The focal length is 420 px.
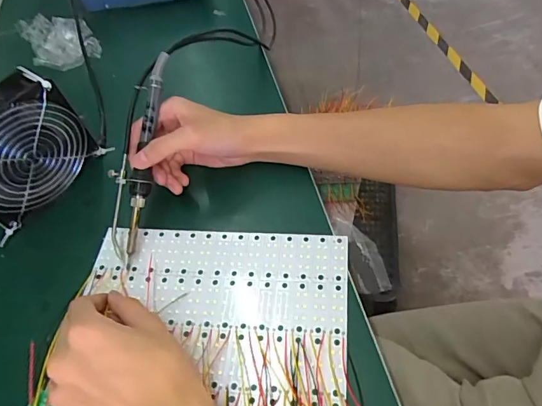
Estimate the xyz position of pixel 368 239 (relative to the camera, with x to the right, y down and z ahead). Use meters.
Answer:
(0.272, 0.099, 1.178)

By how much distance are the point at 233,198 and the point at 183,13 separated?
1.177 ft

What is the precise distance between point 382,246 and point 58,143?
91.6 cm

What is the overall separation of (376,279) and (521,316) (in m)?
0.607

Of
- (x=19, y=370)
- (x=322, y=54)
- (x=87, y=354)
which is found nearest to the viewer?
(x=87, y=354)

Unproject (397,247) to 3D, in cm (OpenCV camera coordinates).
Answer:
(35.6, 12.1, 118.4)

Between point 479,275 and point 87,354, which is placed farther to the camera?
point 479,275

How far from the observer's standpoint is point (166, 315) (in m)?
0.393

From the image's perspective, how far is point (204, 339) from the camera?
378 mm

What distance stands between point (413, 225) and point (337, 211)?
223 mm

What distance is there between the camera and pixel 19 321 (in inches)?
16.41

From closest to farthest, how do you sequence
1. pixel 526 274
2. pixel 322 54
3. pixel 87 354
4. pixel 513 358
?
1. pixel 87 354
2. pixel 513 358
3. pixel 526 274
4. pixel 322 54

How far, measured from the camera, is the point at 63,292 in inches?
16.93

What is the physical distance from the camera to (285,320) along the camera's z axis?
1.233 feet

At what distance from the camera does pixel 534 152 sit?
35.5 centimetres

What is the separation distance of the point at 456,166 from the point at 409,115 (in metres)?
0.065

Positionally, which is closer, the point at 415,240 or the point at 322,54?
the point at 415,240

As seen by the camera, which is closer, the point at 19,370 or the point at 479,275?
the point at 19,370

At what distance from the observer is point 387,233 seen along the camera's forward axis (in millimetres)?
1208

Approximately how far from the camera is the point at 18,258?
1.468ft

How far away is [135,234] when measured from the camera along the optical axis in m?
0.424

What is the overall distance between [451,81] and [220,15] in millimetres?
1205

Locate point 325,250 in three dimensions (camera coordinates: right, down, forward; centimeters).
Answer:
(5.2, 4.3, 40.2)
